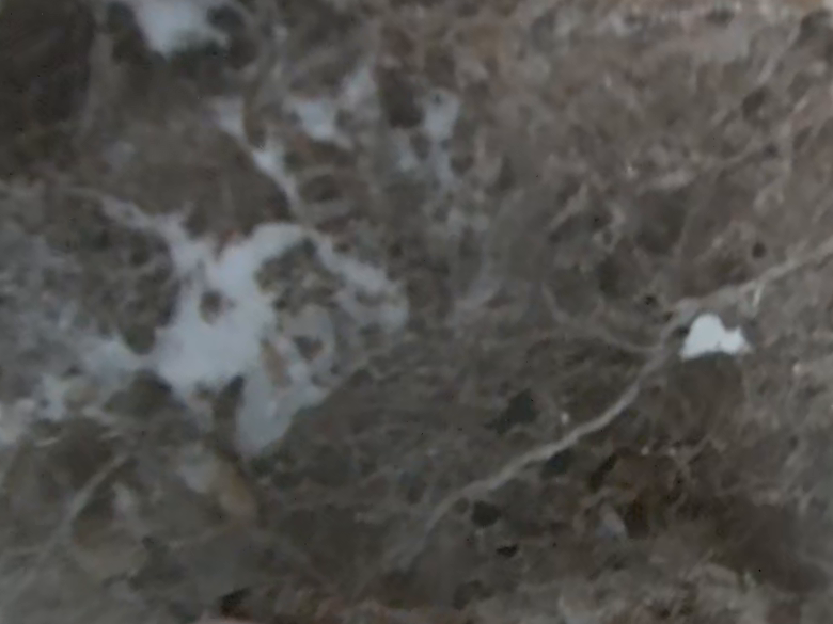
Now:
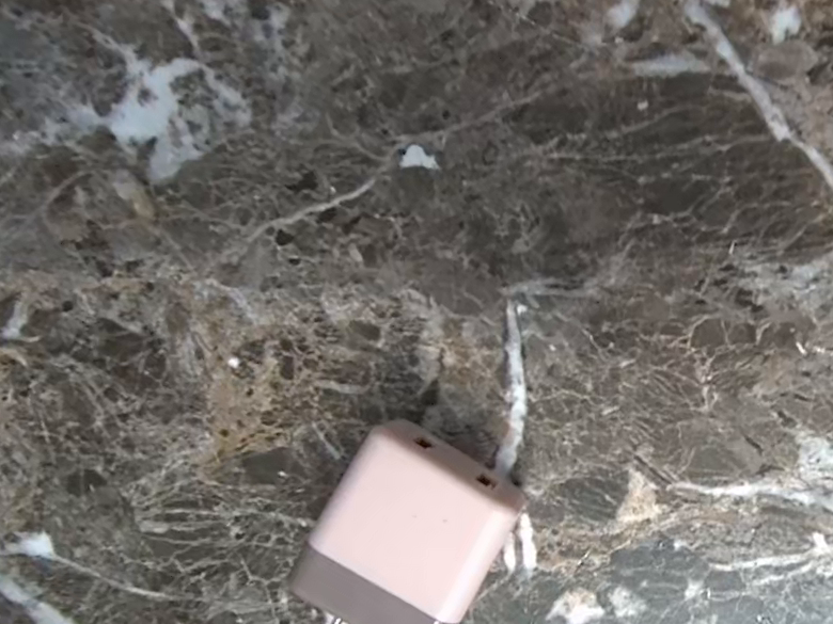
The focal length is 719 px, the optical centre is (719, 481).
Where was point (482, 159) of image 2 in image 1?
[826, 321]
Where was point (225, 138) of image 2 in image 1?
[366, 356]
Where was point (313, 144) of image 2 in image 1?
[524, 343]
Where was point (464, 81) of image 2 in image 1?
[788, 184]
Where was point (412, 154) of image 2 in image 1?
[702, 331]
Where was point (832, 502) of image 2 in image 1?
out of view
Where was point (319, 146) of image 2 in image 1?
[535, 345]
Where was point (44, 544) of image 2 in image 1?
out of view
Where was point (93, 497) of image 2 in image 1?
out of view
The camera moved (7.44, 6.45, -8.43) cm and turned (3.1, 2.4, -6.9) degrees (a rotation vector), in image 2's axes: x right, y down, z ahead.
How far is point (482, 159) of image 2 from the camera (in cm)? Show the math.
Same point in image 1: (826, 321)
Lens distortion: small, but non-square pixels can throw off triangulation
Estimated depth ≈ 18.7 cm
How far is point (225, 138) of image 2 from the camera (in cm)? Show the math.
Same point in image 1: (366, 356)
Lens distortion: small, but non-square pixels can throw off triangulation
Estimated depth ≈ 18.0 cm
